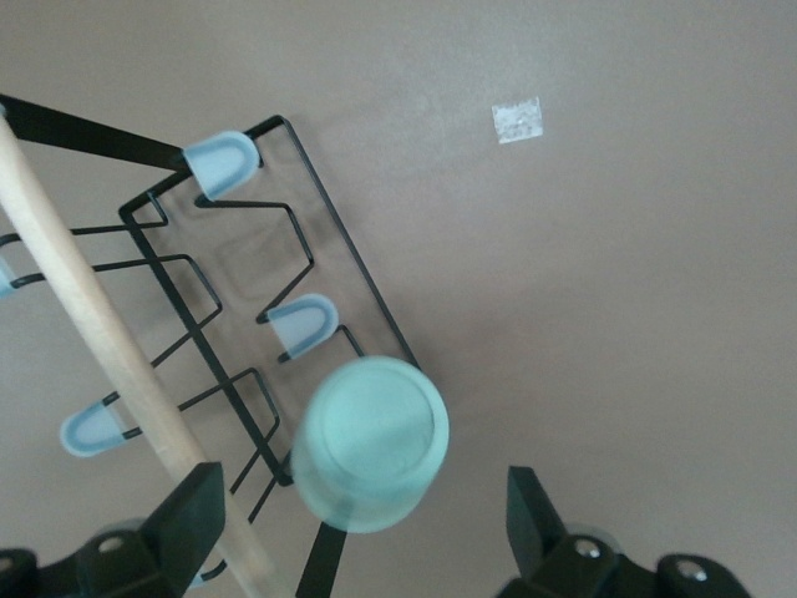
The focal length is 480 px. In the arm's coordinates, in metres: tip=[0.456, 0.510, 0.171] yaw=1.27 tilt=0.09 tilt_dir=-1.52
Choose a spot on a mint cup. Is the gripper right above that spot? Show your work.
Mint cup: at (371, 436)
Where the gripper would land: (385, 421)
Error right in the picture ≈ -0.006 m
Error up in the picture ≈ -0.006 m
Picture right, in the arm's axes = (cos(yaw), sin(yaw)) = (cos(1.27), sin(1.27)) = (0.296, 0.955)
Picture up, in the arm's axes = (-sin(yaw), cos(yaw)) = (-0.955, 0.296)
Move = error right × picture right + error up × picture up = -0.006 × (0.296, 0.955) + (-0.006) × (-0.955, 0.296) = (0.004, -0.008) m
New position = tip + move = (0.456, 0.510) + (0.004, -0.008) = (0.460, 0.502) m
Distance to move = √(0.004² + (-0.008)²) = 0.009 m
Lined up (within 0.02 m)? 0.009 < 0.02, so yes
